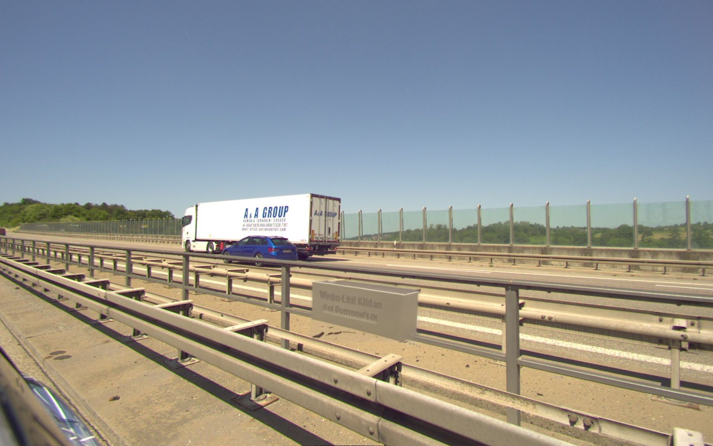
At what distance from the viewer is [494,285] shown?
11741 mm

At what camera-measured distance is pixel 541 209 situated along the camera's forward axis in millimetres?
21421

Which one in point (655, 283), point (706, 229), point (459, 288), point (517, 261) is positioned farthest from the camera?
point (517, 261)

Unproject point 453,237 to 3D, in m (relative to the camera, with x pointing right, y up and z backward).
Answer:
(6.83, -1.04, -24.77)

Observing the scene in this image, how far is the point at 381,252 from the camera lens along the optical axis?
27000mm

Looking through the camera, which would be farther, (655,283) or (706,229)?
(706,229)

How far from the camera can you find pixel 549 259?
1979cm

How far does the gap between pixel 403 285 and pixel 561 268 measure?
1244 cm

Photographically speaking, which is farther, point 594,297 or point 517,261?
point 517,261

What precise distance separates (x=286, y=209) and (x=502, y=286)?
577 inches

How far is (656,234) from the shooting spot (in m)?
18.0

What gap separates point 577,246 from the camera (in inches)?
791

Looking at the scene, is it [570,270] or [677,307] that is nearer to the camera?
[677,307]

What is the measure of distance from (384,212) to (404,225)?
90.1 inches

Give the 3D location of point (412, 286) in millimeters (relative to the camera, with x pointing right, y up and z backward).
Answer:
(1852, -1897, -11198)

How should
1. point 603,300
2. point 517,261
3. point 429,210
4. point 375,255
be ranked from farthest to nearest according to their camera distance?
point 375,255
point 429,210
point 517,261
point 603,300

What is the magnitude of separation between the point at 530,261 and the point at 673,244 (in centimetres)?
636

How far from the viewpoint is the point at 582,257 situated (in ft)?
61.7

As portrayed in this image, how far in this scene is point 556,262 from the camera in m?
20.6

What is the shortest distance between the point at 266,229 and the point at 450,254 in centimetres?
1196

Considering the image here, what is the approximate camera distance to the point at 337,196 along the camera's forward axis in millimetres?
20433

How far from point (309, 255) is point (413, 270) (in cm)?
525

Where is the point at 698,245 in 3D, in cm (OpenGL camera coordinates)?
(1590, -104, -1697)
